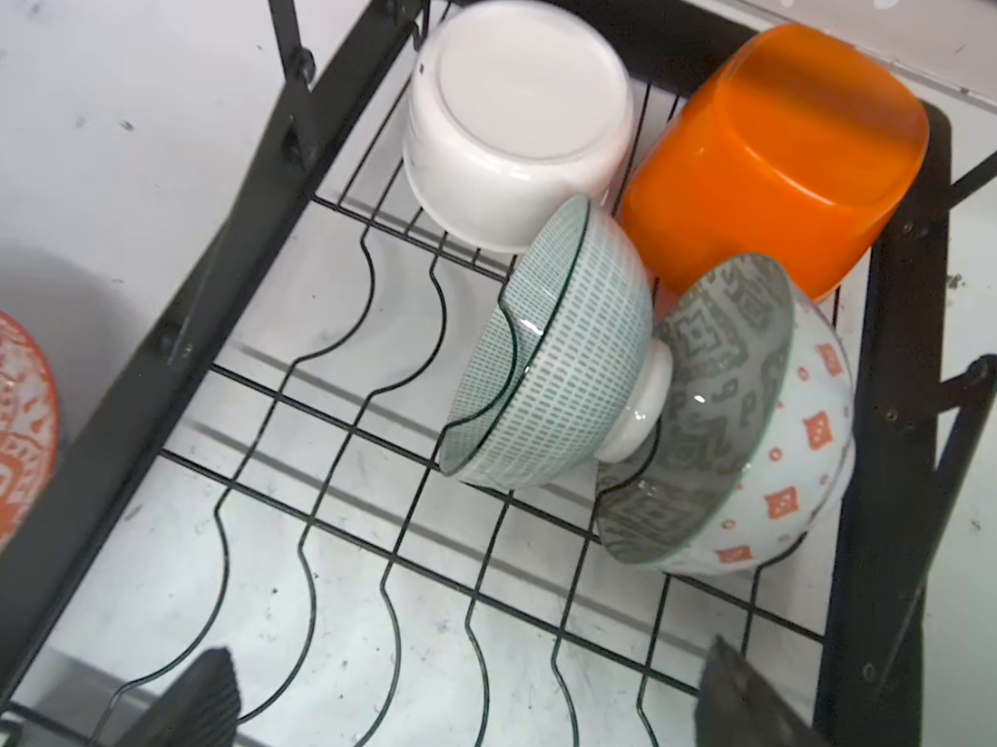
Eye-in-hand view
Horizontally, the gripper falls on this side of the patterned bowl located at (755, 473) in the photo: left
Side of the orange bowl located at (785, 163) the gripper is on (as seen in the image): left
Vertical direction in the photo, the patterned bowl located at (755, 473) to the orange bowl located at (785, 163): up.
